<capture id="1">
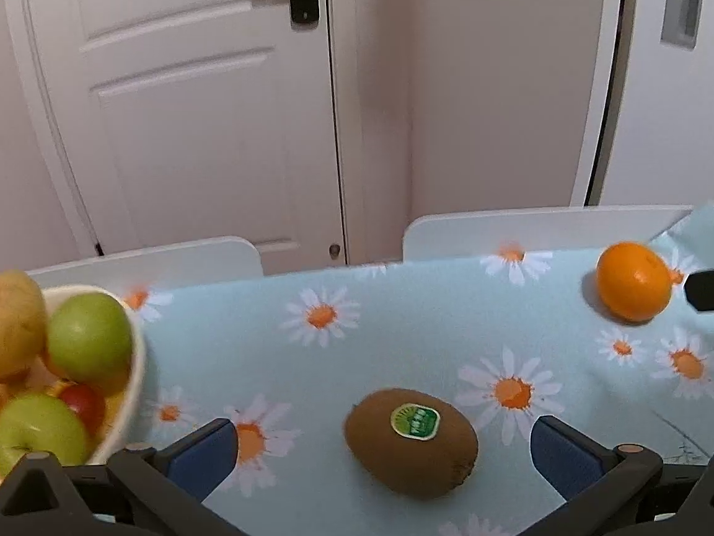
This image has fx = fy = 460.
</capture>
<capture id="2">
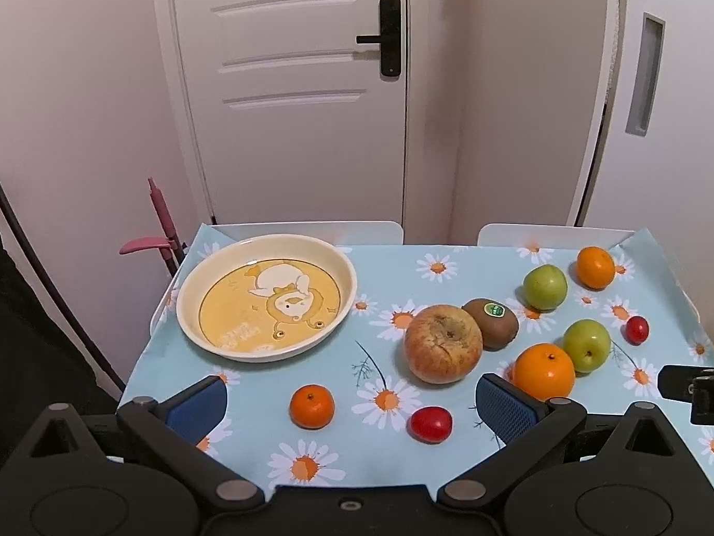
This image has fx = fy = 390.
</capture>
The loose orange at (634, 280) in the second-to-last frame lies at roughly 27.7 cm from the camera.
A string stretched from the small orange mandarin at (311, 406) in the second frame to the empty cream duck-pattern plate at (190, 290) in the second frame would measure 21.5 cm.
